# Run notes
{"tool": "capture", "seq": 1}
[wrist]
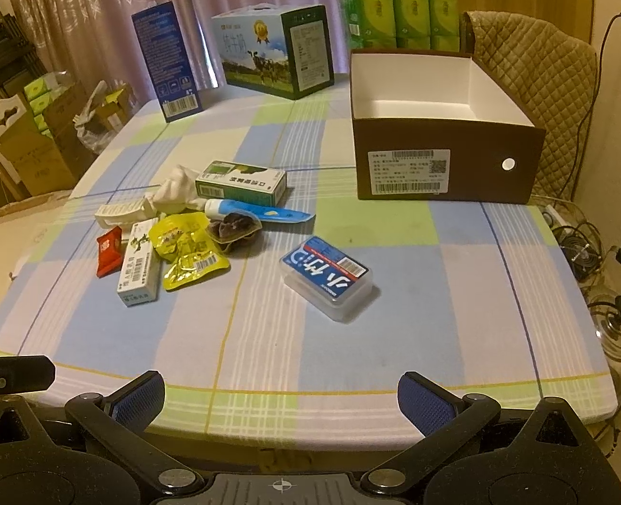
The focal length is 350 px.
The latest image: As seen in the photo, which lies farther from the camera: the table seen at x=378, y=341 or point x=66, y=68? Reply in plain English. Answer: The farther one is point x=66, y=68.
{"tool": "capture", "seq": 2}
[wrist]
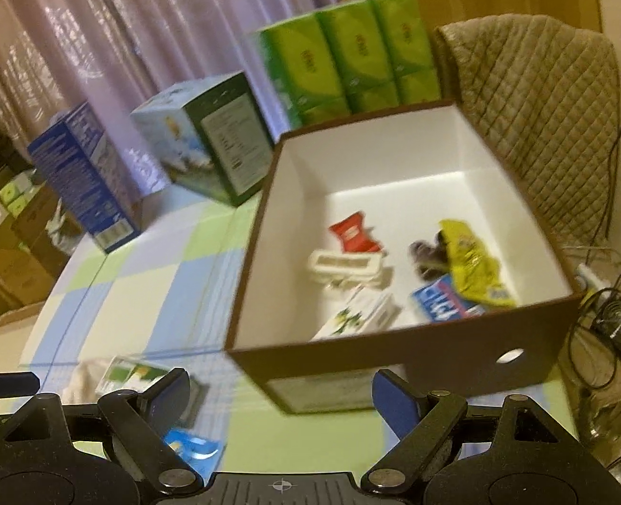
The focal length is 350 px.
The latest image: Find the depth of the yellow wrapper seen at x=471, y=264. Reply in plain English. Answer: The yellow wrapper seen at x=471, y=264 sits about 32.2 cm away.
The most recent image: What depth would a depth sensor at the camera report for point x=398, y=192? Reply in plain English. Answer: About 49.9 cm from the camera.
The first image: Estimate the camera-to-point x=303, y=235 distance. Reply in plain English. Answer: Somewhere near 43.0 cm.
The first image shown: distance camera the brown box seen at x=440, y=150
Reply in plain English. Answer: It's 39.8 cm away.
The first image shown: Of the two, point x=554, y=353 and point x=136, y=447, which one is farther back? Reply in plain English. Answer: point x=554, y=353
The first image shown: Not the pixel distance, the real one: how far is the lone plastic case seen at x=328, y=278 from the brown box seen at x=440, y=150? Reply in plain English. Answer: Just about 21.4 cm.
